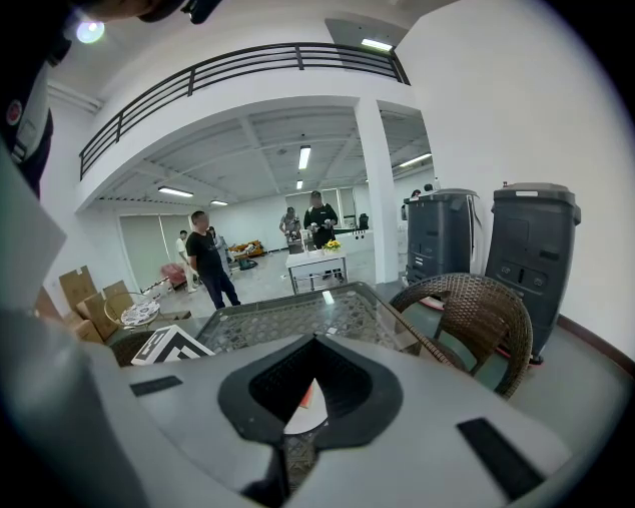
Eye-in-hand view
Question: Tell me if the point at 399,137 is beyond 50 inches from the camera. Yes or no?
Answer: yes

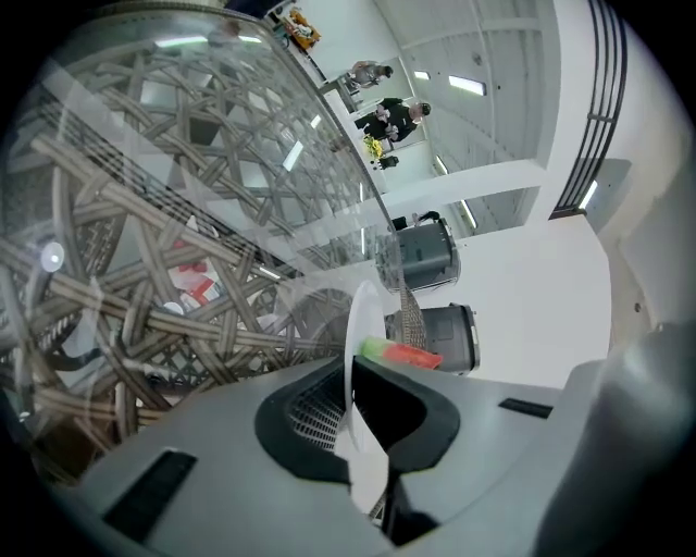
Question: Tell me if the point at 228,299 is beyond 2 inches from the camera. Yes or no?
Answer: yes

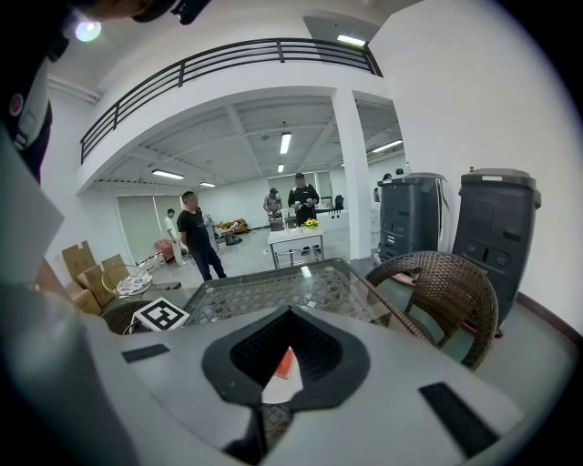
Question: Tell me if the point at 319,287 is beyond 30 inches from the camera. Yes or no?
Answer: no

